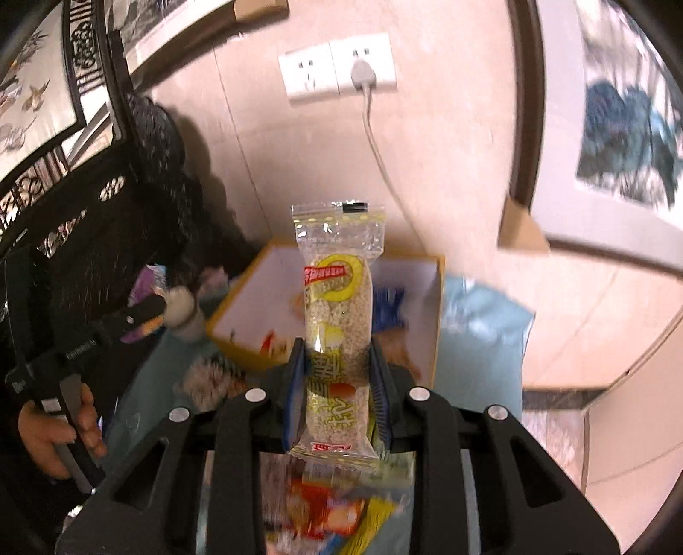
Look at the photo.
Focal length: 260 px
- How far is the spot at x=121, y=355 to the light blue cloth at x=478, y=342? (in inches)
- Roughly 27 in.
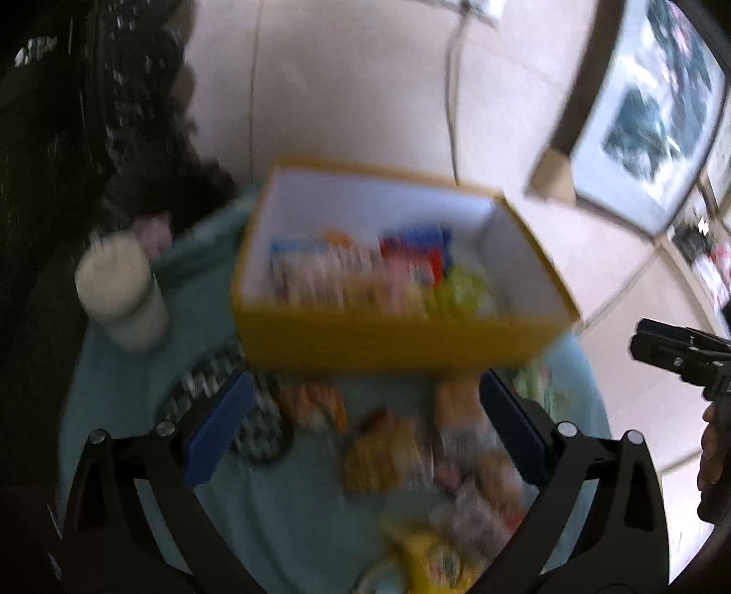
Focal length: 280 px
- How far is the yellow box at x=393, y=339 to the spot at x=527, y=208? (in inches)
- Roughly 18 in.
